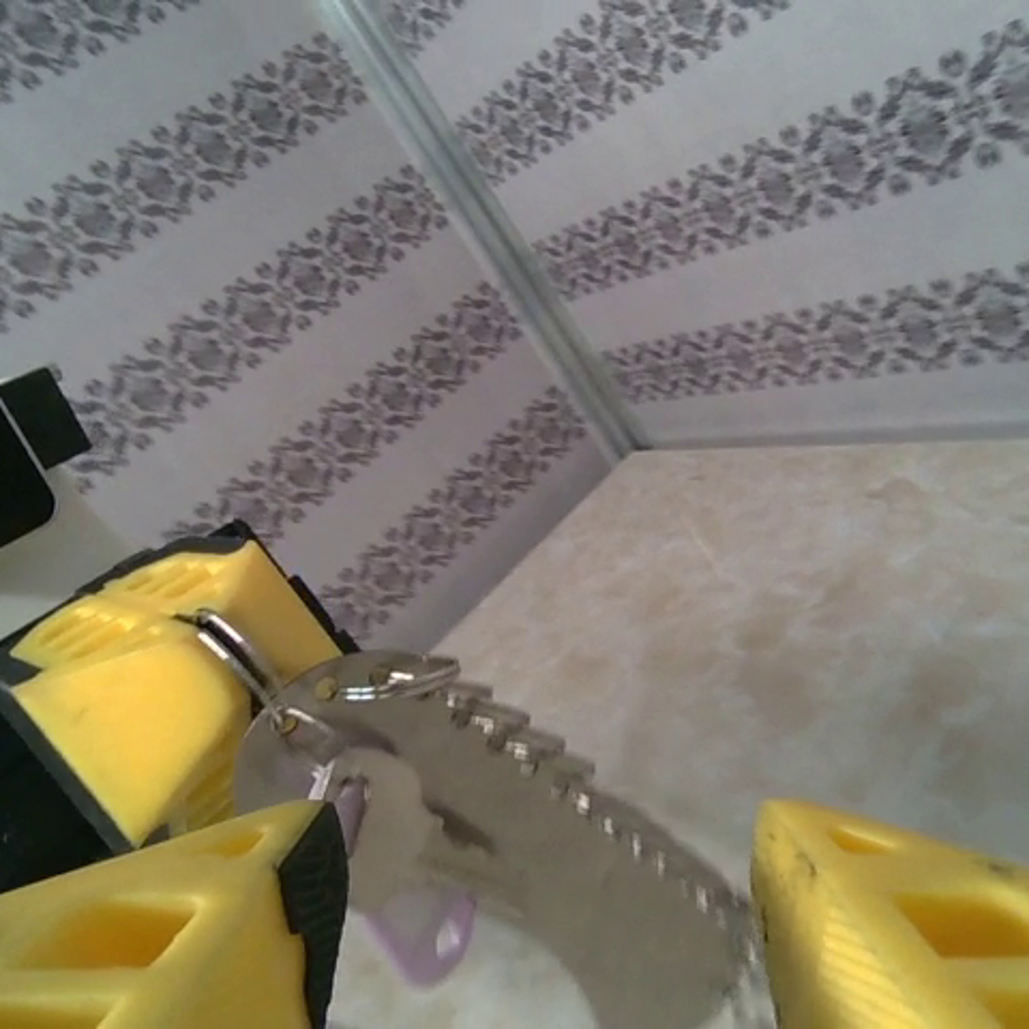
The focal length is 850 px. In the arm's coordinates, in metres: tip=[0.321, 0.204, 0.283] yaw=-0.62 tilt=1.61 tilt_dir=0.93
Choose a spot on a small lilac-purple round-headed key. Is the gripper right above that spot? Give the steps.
Small lilac-purple round-headed key: at (421, 912)
Going straight down, the gripper lands: below the picture
Error right in the picture ≈ -0.043 m
Error up in the picture ≈ 0.033 m
Picture right, in the arm's axes = (cos(yaw), sin(yaw)) = (cos(-0.62), sin(-0.62)) = (0.814, -0.581)
Picture up, in the arm's axes = (-sin(yaw), cos(yaw)) = (0.581, 0.814)
Move = error right × picture right + error up × picture up = -0.043 × (0.814, -0.581) + 0.033 × (0.581, 0.814) = (-0.016, 0.052) m
Goal = tip + move = (0.321, 0.204) + (-0.016, 0.052) = (0.305, 0.256) m
Distance to move = √((-0.016)² + 0.052²) = 0.054 m
Lined up (within 0.02 m)? 0.054 ≥ 0.02, so no
